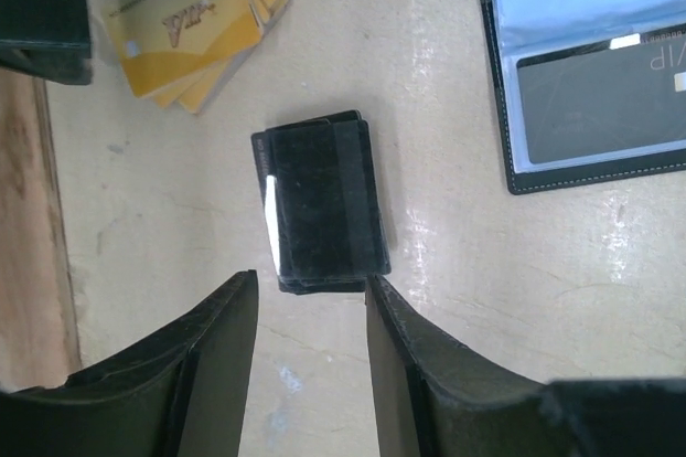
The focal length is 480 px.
Measured at the fingertips, my distance to the plain black pouch at x=322, y=200 is 11.6 cm.
